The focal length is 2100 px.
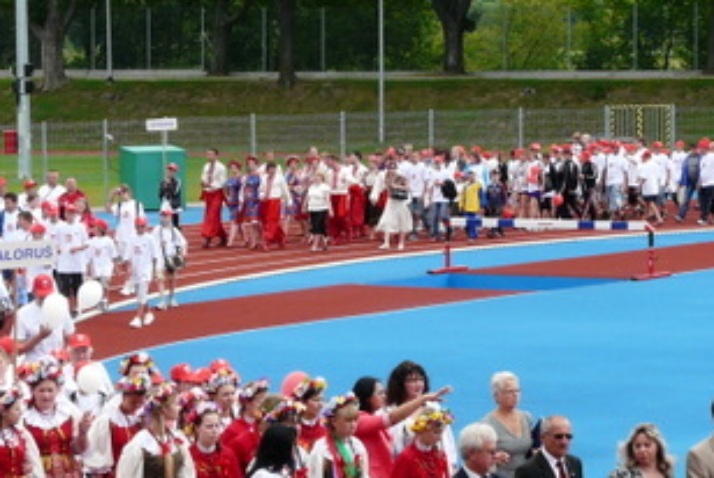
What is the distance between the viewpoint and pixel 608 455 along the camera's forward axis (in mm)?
19252

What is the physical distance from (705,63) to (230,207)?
110 ft

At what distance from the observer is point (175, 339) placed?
2818 cm

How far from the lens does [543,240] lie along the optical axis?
141 feet

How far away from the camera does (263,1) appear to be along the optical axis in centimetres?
7954

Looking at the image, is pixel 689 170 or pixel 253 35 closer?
pixel 689 170

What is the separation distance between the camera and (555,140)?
5896 cm

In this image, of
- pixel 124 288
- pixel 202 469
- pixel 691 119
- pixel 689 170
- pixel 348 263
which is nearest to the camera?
pixel 202 469

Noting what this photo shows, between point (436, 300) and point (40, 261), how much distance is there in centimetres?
1314

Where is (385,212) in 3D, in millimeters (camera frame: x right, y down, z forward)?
(556, -514, 40587)

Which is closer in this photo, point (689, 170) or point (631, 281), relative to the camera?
point (631, 281)

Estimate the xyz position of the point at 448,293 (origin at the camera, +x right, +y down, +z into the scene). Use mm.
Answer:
(1432, 853, 33056)

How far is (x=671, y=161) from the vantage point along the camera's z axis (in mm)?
45687

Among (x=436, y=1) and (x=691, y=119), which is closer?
(x=691, y=119)

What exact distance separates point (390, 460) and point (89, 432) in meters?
2.15

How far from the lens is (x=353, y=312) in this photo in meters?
30.9

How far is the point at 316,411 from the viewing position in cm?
1270

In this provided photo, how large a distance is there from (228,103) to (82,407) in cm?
5551

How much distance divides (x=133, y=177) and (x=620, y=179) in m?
10.4

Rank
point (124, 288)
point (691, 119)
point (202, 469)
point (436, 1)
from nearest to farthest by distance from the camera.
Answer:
point (202, 469) < point (124, 288) < point (691, 119) < point (436, 1)

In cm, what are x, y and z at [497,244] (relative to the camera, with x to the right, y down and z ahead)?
(279, 12, 4202)

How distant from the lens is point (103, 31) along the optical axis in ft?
261

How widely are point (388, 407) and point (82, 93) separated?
2355 inches
